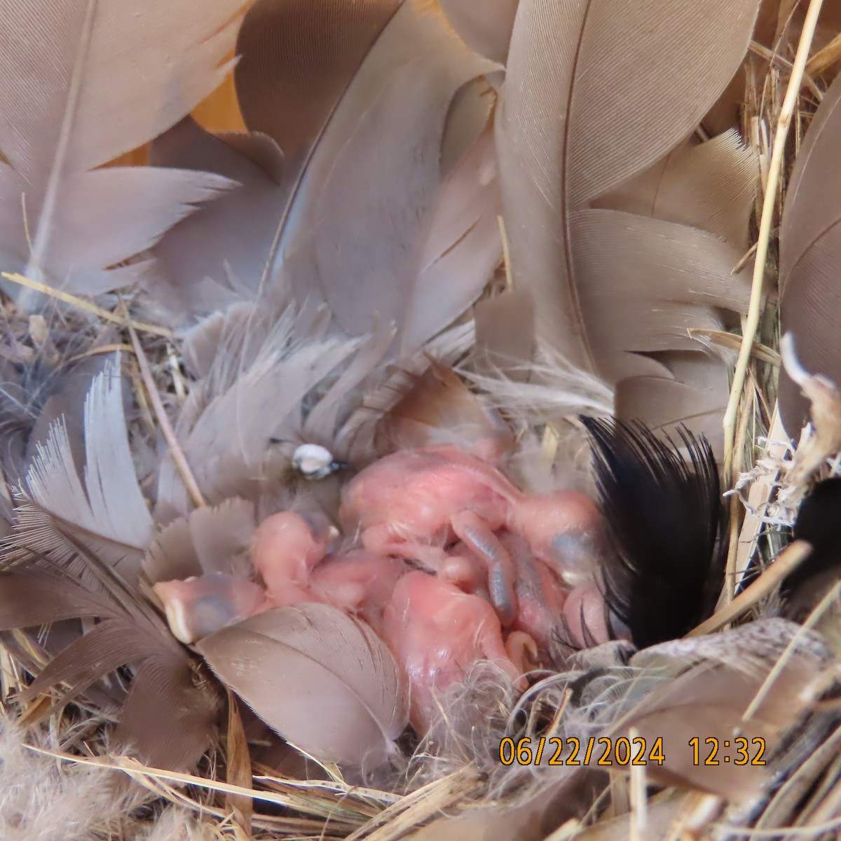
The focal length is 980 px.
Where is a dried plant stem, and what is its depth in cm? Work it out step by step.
Position in the image: (164, 420)
Edges: (120, 302), (199, 507)
Size in the image = √((199 − 120)² + (507 − 302)²) = 220 px
Actual size ≈ 2.9 cm
Distance = focal length × actual size ÷ size in the image = 980 × 2.9 ÷ 220 = 12.9 cm
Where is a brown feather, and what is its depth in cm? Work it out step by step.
Position in the image: (315, 681)
Edges: (218, 631), (401, 730)
Size in the image = √((401 − 218)² + (730 − 631)²) = 208 px
Actual size ≈ 2.2 cm
Distance = focal length × actual size ÷ size in the image = 980 × 2.2 ÷ 208 = 10.4 cm
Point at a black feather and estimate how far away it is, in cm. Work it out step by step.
Position in the image: (659, 528)
Edges: (644, 425), (673, 638)
Size in the image = √((673 − 644)² + (638 − 425)²) = 215 px
Actual size ≈ 2.2 cm
Distance = focal length × actual size ÷ size in the image = 980 × 2.2 ÷ 215 = 10.0 cm
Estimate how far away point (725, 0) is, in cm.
9.9
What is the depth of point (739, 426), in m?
0.105
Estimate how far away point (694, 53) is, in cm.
10.1
